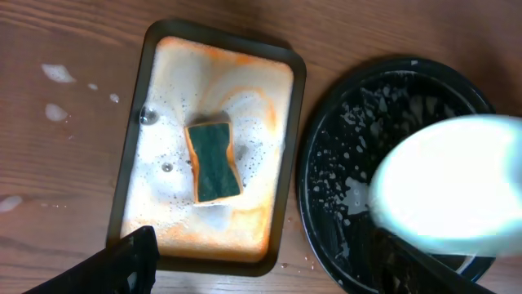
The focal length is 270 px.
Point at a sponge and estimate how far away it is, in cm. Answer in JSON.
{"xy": [214, 159], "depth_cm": 30.3}
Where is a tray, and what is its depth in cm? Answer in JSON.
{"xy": [326, 196], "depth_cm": 36.3}
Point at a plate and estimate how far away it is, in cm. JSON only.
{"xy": [457, 180], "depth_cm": 32.9}
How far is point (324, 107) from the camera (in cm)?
36.1
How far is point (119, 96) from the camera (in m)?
0.312
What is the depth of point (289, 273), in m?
0.353
